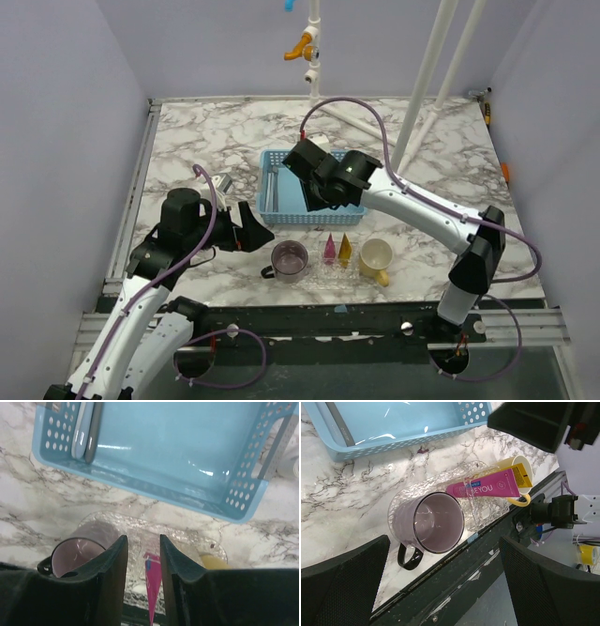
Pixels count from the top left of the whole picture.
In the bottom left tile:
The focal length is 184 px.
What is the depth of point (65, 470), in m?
0.230
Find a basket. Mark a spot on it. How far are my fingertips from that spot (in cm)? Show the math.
Where the fingertips would meet: pixel (143, 539), depth ≈ 14.9 cm
Basket: pixel (187, 453), depth ≈ 30.0 cm
Forward = object depth - fingertip depth = 30.0 - 14.9 = 15.1 cm
Right of the fingertips ≈ 6.5 cm
Down from the fingertips ≈ -12.1 cm
Straight-line distance = √(forward² + right² + down²) = √(15.1² + 6.5² + (-12.1)²) = 20.4 cm
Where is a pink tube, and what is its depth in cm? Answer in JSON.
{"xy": [154, 584], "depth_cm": 21.3}
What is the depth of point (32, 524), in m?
0.335
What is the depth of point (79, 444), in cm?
28.8
